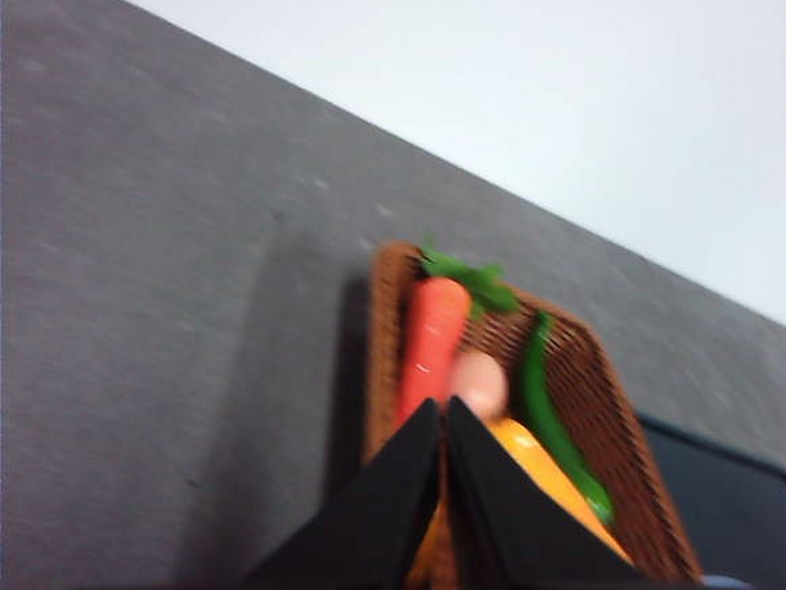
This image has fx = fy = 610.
> How far is the long green pod near (558, 430) laterally from where the fingertips are in m? Use signs: + is left.
-0.074
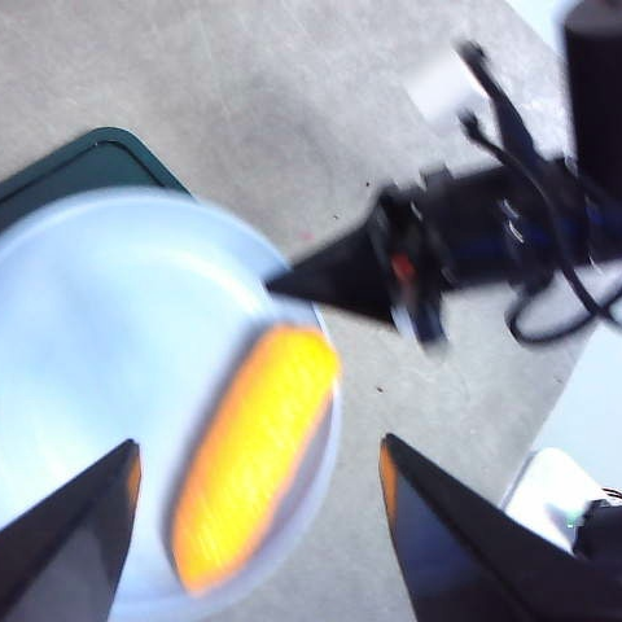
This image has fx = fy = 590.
> How far is the plate near (73, 376) laterally from where the fingertips are in m? Count left as positive.
0.102
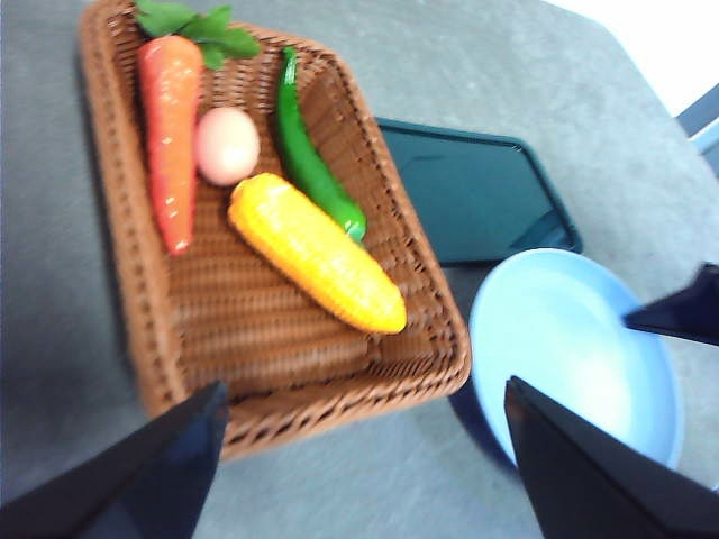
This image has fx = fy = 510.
> How far is the basket near (157, 371) laterally from where the fingertips are in m? Positive means left.
0.095
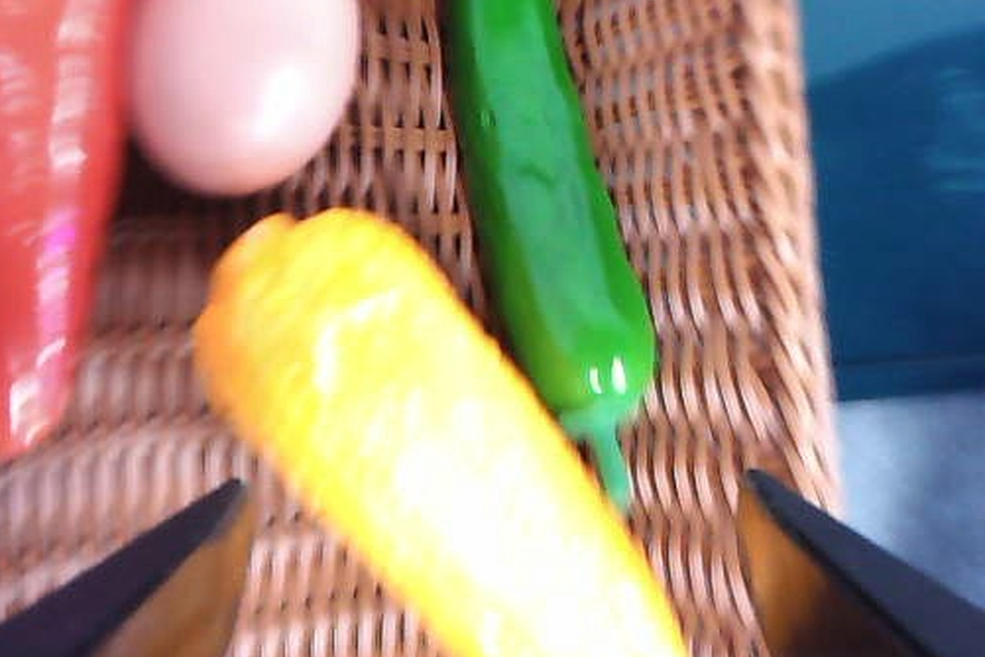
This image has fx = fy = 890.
> How far is the pinkish egg near (242, 40) laterally from where the fingertips are in m? Use signs: + is left.
0.047
